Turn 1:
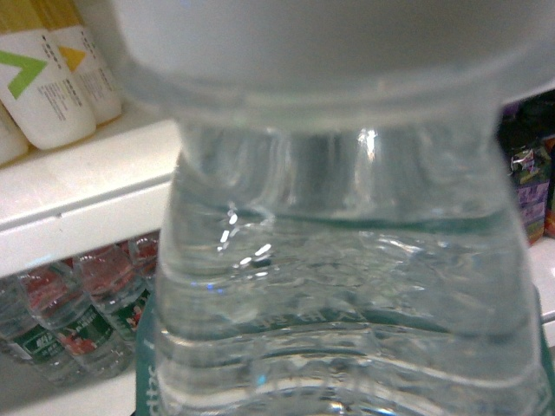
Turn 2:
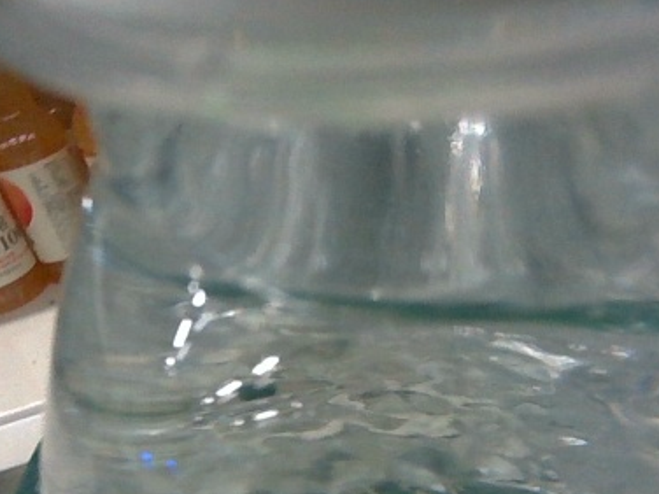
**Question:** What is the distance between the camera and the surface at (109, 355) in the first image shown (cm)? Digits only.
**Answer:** 44.1

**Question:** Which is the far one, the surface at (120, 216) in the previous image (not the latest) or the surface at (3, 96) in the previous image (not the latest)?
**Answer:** surface at (3, 96) in the previous image (not the latest)

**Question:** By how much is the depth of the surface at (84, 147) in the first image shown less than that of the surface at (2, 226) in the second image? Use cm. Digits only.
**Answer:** 24.2

